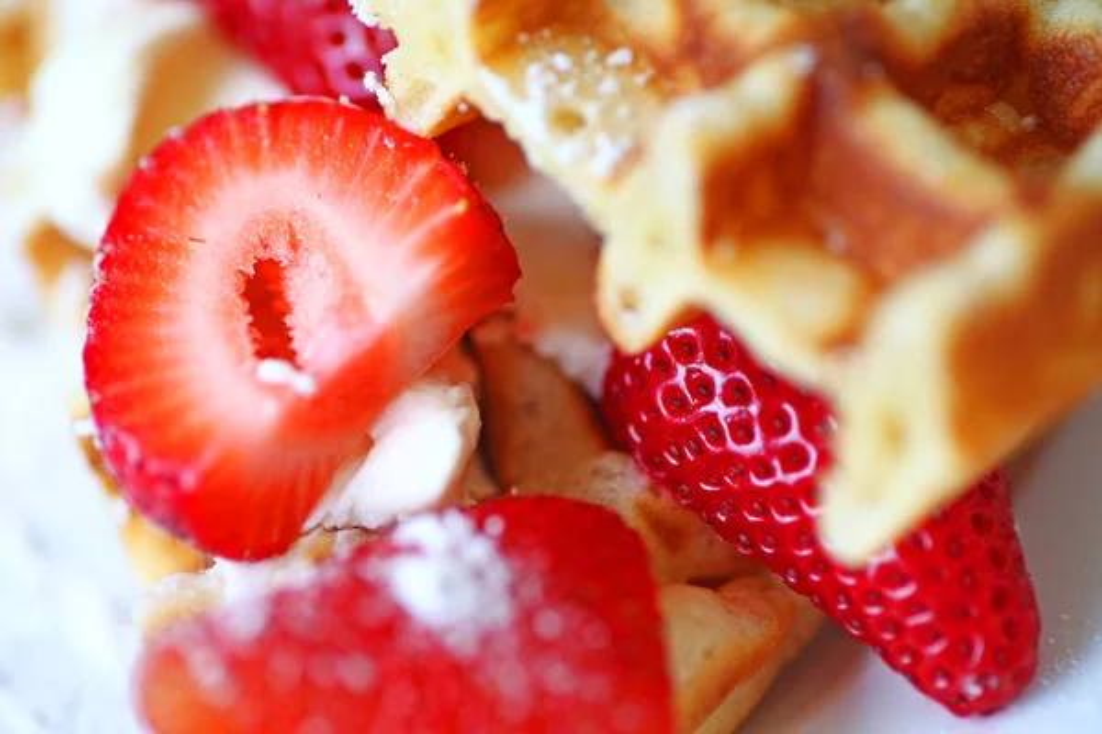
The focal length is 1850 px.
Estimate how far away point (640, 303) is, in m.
0.107
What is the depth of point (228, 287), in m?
0.127
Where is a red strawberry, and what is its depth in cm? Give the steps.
Pixel: (276, 309)
Endpoints: (136, 503), (404, 133)
Apparent size = √((404 - 136)² + (503 - 133)²) = 457 px
True size ≈ 3.1 cm
Distance = focal length · true size / apparent size = 1850 · 3.1 / 457 = 12.5 cm
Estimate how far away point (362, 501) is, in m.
0.129
